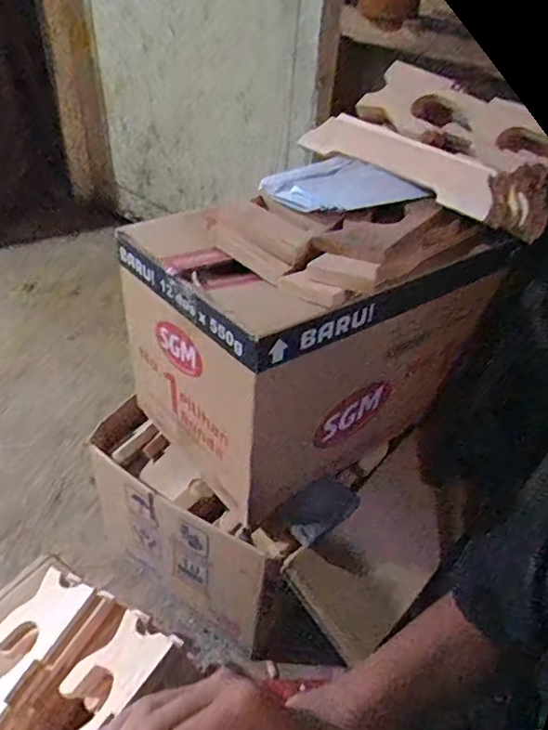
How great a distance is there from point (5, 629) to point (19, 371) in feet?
2.162

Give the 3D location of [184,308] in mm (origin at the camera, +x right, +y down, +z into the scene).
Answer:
(-85, -53, 536)

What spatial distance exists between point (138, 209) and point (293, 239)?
120.5 centimetres

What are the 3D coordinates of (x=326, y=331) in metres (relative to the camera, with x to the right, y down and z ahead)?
(0.047, -0.030, 0.509)

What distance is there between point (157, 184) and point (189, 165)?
167 millimetres

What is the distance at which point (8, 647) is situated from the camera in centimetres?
65.6

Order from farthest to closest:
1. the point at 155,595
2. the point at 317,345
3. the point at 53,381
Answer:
the point at 53,381, the point at 155,595, the point at 317,345

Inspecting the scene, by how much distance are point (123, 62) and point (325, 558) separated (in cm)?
124.2

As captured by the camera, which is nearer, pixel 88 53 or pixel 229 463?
pixel 229 463

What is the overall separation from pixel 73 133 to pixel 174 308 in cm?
126.5

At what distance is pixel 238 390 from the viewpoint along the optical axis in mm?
509

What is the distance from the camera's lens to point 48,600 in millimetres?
695

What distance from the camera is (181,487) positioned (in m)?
0.726

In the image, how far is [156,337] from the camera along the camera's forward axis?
2.025ft

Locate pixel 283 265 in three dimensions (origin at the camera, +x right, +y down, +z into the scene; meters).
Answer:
(0.009, -0.095, 0.542)

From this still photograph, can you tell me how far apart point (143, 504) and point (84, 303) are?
0.764 meters

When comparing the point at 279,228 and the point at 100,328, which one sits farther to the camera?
the point at 100,328

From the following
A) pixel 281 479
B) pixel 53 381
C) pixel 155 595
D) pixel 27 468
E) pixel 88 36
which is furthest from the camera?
pixel 88 36

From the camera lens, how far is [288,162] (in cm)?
122.6

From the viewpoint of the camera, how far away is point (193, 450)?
662mm

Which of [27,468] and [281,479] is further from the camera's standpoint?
[27,468]

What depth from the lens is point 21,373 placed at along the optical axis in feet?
3.956

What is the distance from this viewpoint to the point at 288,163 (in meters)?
1.233
